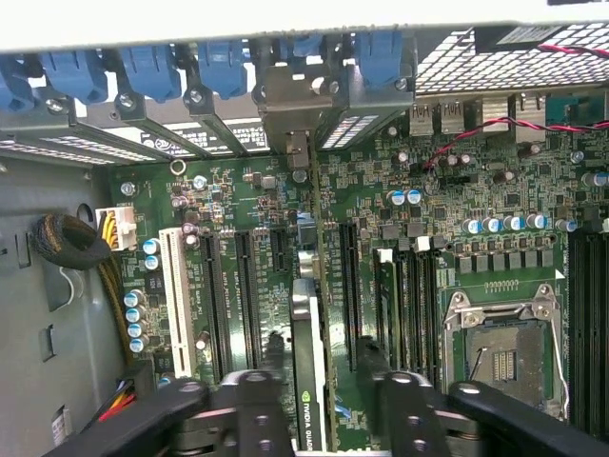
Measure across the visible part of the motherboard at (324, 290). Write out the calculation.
Physical size ≈ 27.3 cm
Endpoints: (126, 313), (568, 263)
Apparent size = √((568 − 126)² + (313 − 263)²) = 445 px
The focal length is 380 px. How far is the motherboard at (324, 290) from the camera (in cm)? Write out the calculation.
Depth = focal length × physical size / apparent size = 380 × 27.3 / 445 = 23.3 cm
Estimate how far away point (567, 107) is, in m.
0.220
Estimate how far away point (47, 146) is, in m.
0.134
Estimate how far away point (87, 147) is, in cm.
14.8
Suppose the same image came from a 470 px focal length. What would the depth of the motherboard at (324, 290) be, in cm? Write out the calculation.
Depth = focal length × physical size / apparent size = 470 × 27.3 / 445 = 28.8 cm
